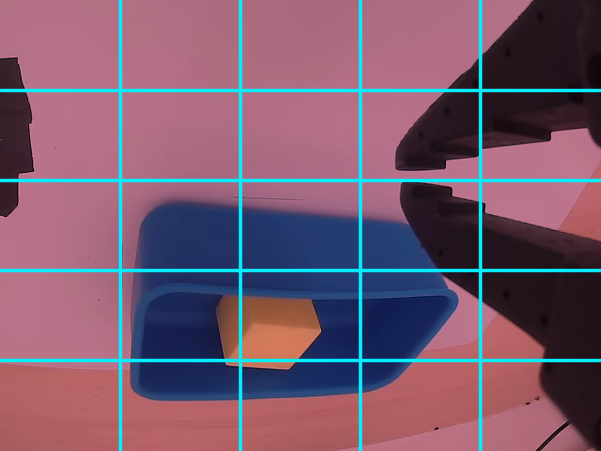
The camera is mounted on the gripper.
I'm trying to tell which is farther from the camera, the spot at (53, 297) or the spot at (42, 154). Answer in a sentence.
The spot at (53, 297) lies farther out.

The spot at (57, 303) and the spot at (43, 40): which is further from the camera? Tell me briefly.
The spot at (57, 303).

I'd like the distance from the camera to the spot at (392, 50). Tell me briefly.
Approximately 8.8 inches.

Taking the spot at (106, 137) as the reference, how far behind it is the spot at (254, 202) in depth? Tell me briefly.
Roughly 1.9 inches farther from the camera.

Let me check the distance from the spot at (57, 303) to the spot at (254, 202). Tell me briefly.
~8.0 inches

